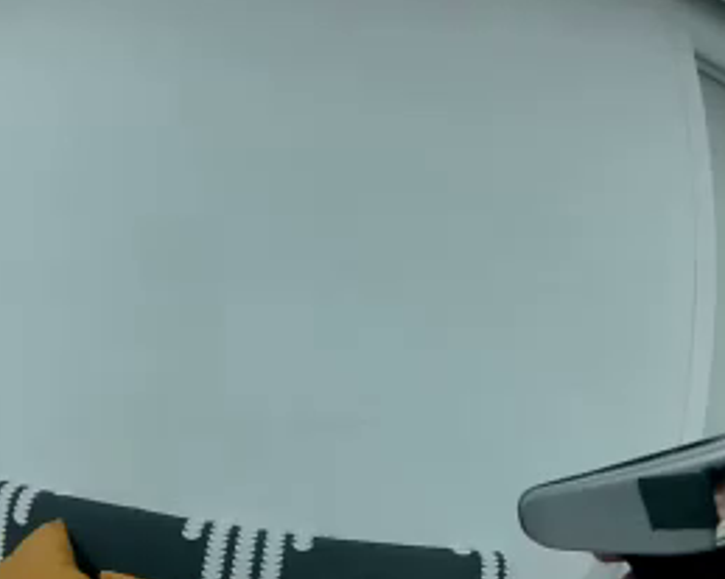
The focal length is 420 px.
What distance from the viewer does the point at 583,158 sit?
1129mm

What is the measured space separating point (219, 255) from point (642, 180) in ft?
3.891

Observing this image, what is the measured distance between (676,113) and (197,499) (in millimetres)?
1811

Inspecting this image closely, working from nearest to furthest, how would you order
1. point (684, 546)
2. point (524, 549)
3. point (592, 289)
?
point (684, 546) < point (524, 549) < point (592, 289)

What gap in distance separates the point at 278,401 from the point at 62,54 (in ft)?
4.350

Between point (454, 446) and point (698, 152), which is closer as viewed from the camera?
point (454, 446)

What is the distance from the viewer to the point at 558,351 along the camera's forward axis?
3.337 feet

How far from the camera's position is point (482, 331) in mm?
1018

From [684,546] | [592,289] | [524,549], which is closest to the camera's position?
[684,546]

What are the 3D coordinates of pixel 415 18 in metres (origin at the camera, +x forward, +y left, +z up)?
(1.206, -0.154, 0.811)

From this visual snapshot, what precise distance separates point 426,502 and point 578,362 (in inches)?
20.87

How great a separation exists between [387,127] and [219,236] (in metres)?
0.514

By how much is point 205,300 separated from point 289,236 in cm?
26.0

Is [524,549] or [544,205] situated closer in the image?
[524,549]

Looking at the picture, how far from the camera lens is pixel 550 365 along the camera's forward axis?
1009mm

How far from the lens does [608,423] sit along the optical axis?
984 mm

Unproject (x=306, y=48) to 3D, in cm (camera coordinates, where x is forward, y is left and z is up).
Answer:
(117.2, 15.3, 68.9)

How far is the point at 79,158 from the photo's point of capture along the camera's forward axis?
43.22 inches

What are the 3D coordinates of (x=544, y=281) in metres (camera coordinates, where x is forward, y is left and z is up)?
(1.051, -0.463, 0.033)

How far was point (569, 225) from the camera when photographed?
1.085 meters

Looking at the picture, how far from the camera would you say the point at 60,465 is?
2.972 feet

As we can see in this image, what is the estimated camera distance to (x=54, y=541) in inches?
27.21

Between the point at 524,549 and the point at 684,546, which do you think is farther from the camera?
the point at 524,549
